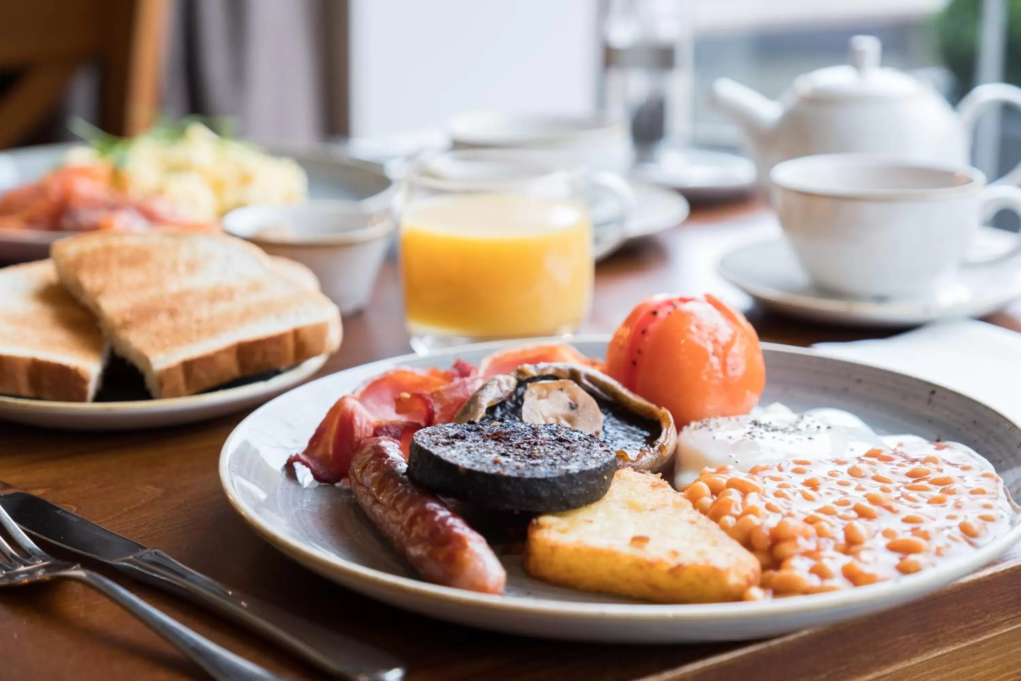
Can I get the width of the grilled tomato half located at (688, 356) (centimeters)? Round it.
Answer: Around 6 cm, I'd say.
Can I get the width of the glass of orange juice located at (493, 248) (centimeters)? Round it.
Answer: Around 9 cm, I'd say.
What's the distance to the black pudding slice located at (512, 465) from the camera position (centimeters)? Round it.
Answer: Around 51 cm.
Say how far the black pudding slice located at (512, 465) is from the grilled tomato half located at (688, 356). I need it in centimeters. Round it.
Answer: Roughly 13 cm in a straight line.
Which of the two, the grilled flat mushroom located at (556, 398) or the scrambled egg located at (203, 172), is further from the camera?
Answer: The farther one is the scrambled egg.
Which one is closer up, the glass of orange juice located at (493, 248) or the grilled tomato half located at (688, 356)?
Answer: the grilled tomato half
